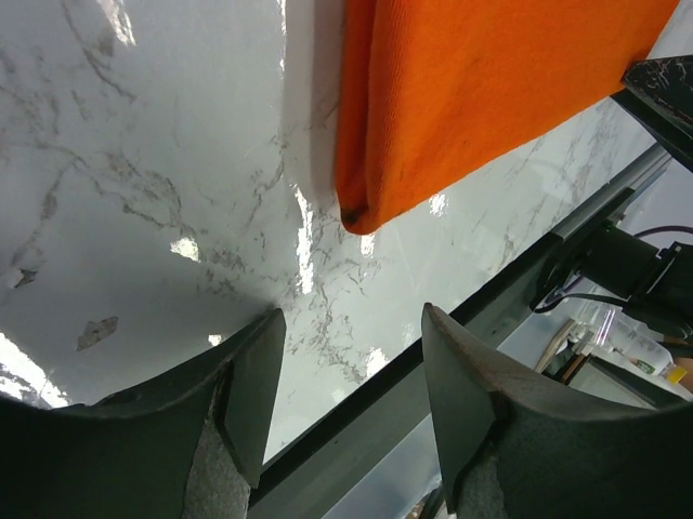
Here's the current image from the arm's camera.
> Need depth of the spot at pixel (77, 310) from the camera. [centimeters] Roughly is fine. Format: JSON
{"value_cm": 10}
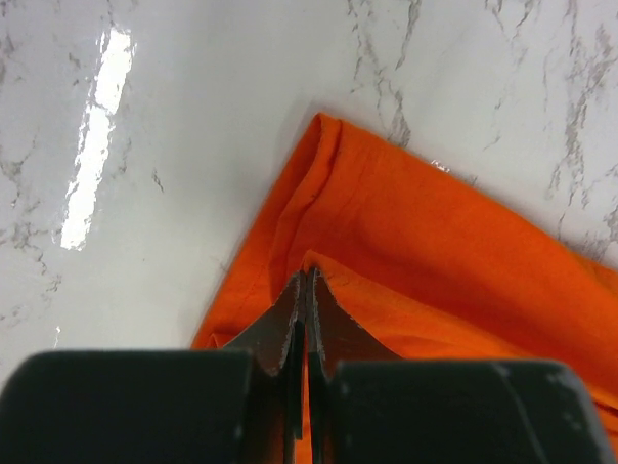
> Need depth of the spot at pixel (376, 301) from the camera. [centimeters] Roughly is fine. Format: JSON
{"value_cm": 18}
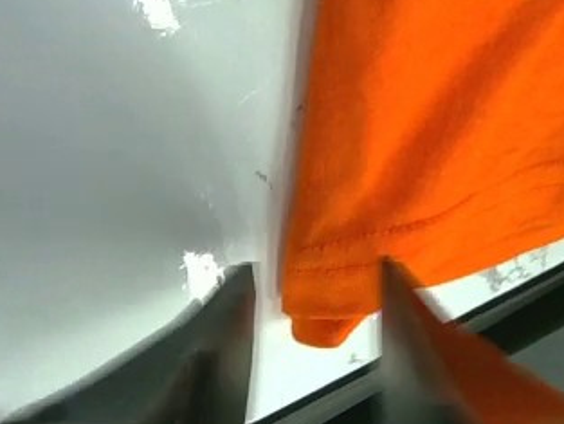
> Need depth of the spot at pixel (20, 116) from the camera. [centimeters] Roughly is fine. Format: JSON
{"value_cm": 12}
